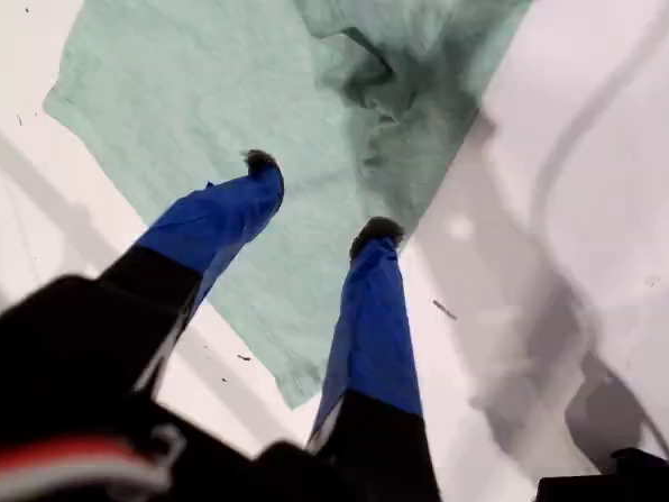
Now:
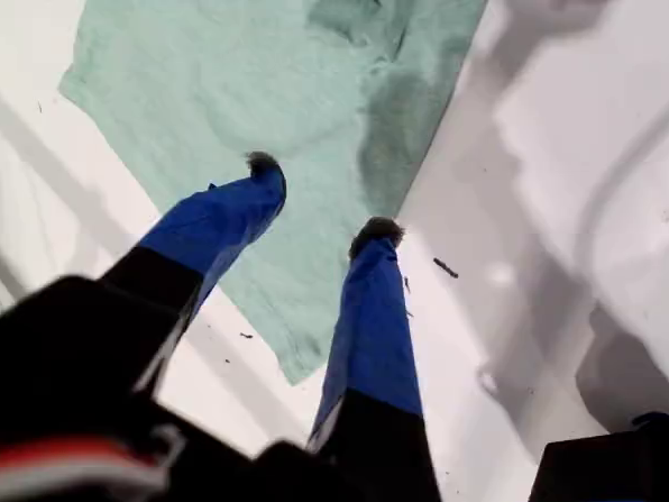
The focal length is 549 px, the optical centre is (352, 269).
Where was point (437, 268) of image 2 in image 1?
[436, 309]
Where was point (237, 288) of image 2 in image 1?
[236, 313]
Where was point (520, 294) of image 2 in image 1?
[516, 339]
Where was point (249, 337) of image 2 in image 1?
[247, 359]
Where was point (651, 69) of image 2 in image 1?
[648, 150]
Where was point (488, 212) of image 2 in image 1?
[489, 264]
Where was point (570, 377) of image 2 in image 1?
[559, 414]
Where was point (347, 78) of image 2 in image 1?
[353, 128]
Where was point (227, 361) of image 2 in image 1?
[224, 379]
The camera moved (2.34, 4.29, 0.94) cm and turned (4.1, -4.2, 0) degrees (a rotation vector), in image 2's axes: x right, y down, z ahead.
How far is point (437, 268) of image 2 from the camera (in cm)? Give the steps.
In image 1: (436, 309)
Lens distortion: small
Without the rotation = (436, 309) rotated by (-4.1, 4.2, 0) degrees = (479, 350)
Disparity in y = 350 − 268 = 82 px
Pixels from centre = 350 − 269 = 81 px
Depth = (focal length × move down − pixels from centre × move ahead) / disparity = (549 × 4.29 − 81 × 0.94) / 82 = (2355.21 − 76.14) / 82 = 2279.07 / 82 = 27.8 cm
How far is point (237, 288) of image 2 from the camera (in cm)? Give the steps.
In image 1: (236, 313)
Lens distortion: small
Without the rotation = (236, 313) rotated by (-4.1, 4.2, 0) degrees = (277, 352)
Disparity in y = 352 − 288 = 64 px
Pixels from centre = 352 − 269 = 83 px
Depth = (focal length × move down − pixels from centre × move ahead) / disparity = (549 × 4.29 − 83 × 0.94) / 64 = (2355.21 − 78.02) / 64 = 2277.19 / 64 = 35.6 cm
